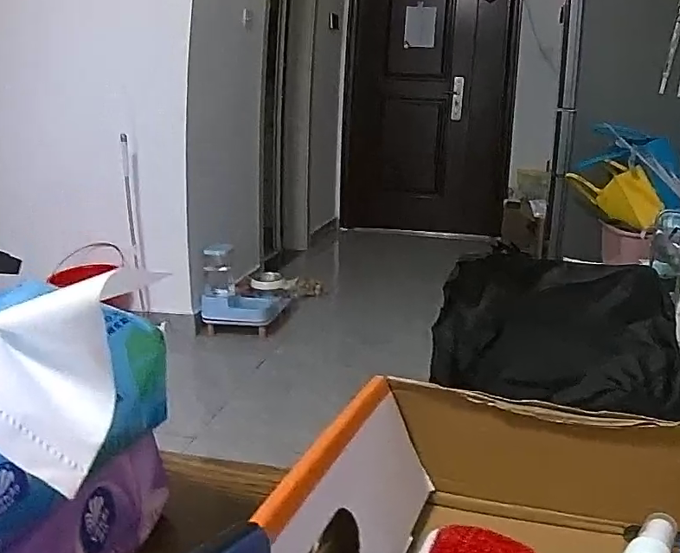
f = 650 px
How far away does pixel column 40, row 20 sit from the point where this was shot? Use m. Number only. 2.5
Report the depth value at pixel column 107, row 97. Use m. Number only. 2.5
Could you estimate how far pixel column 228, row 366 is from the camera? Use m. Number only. 2.4
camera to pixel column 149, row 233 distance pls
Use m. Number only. 2.6
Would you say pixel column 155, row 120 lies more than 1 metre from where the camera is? yes
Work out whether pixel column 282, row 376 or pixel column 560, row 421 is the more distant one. pixel column 282, row 376
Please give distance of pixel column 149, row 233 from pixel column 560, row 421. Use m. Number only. 2.5
